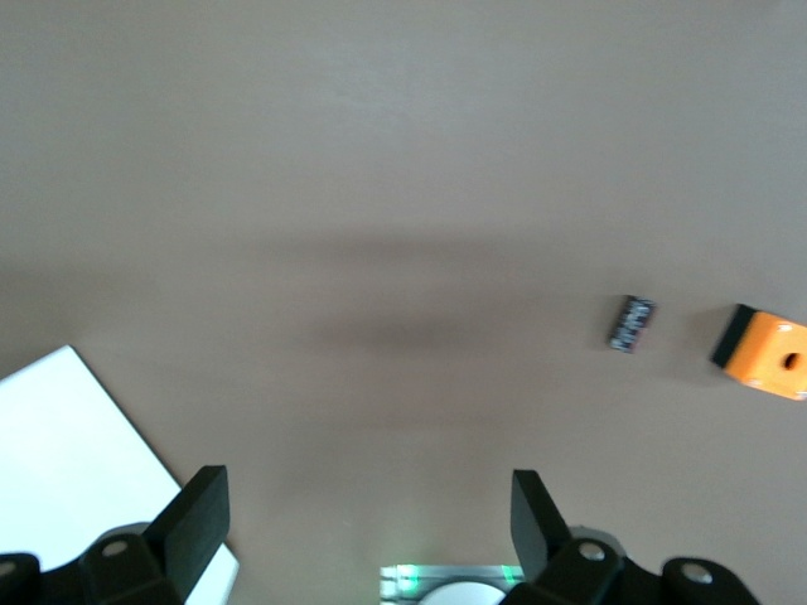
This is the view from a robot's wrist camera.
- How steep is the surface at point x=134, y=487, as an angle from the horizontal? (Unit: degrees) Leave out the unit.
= 90
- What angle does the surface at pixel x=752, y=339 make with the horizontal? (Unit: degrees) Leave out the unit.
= 87
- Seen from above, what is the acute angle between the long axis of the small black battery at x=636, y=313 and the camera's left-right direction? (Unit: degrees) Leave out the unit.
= 70
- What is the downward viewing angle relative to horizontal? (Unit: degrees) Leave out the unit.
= 73
